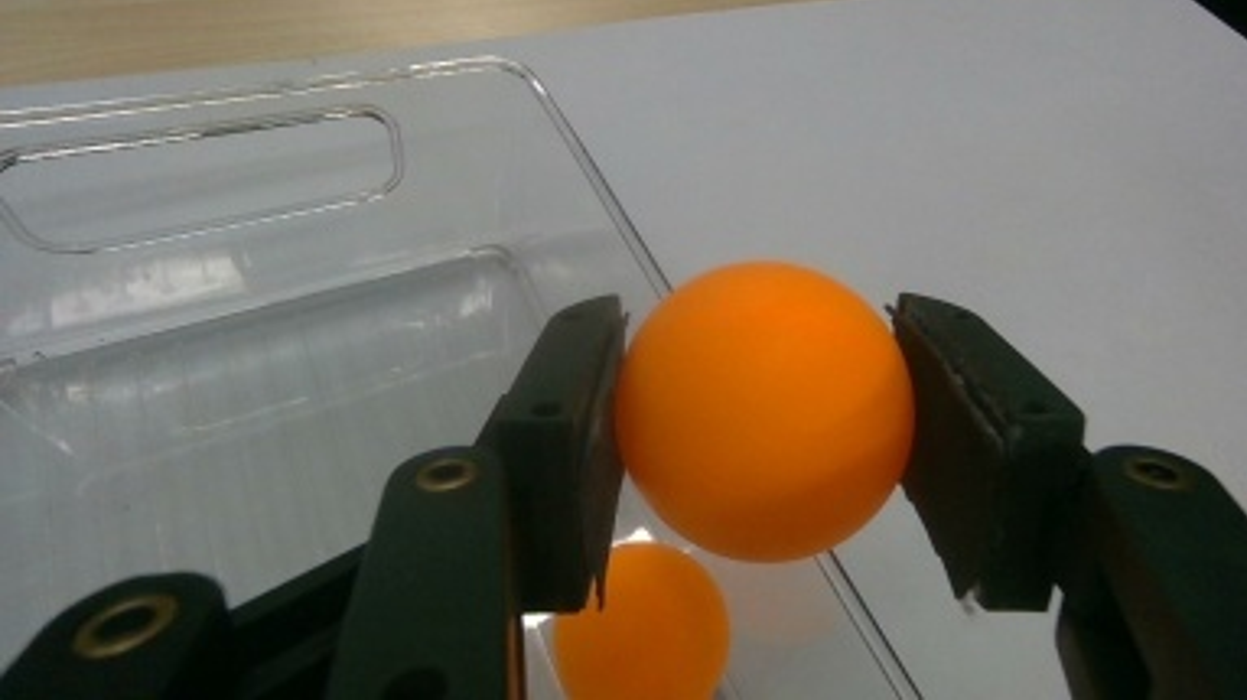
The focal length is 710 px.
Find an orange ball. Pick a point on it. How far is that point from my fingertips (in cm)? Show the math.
Where the fingertips would meet: at (755, 350), depth ≈ 11.2 cm
Orange ball: at (763, 411), depth ≈ 7.0 cm
Forward = object depth - fingertip depth = 7.0 - 11.2 = -4.2 cm
Right of the fingertips ≈ -0.3 cm
Down from the fingertips ≈ 0.4 cm
Total distance = √(forward² + right² + down²) = √((-4.2)² + (-0.3)² + 0.4²) = 4.2 cm
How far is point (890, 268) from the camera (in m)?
0.28
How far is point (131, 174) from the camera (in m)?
0.23
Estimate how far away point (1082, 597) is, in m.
0.07
